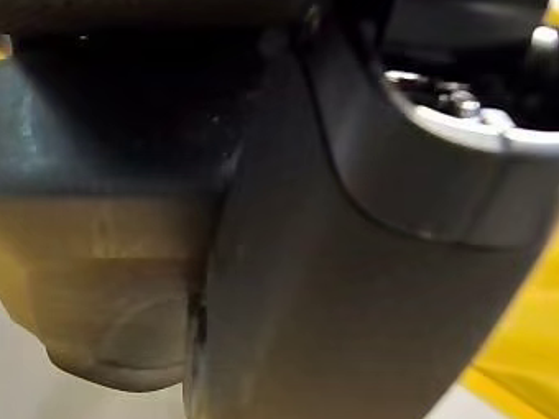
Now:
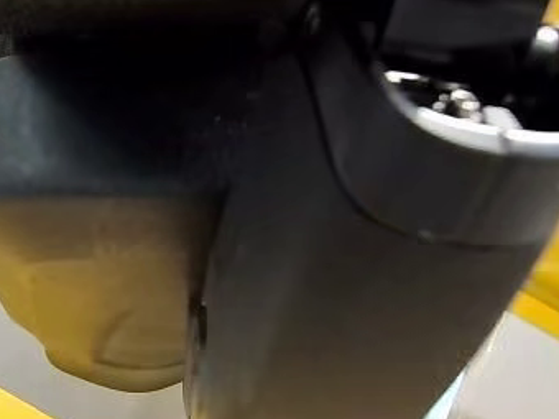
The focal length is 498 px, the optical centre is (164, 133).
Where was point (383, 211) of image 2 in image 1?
on the gripper
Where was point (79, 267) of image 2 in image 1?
moved
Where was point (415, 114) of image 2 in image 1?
on the gripper
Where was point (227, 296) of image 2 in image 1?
on the gripper
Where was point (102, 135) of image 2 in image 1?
moved
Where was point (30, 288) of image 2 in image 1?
on the gripper
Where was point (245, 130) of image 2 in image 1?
on the gripper
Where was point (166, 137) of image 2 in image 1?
moved
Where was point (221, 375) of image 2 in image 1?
on the gripper
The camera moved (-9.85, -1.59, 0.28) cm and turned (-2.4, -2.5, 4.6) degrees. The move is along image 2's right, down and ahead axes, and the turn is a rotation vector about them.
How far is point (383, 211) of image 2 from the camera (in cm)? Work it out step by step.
In image 1: it moves with the camera, so can't triangulate
Depth by eye ≈ 5.9 cm
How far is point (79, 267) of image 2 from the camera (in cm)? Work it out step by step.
In image 1: it moved, so can't triangulate
Depth by eye ≈ 8.7 cm
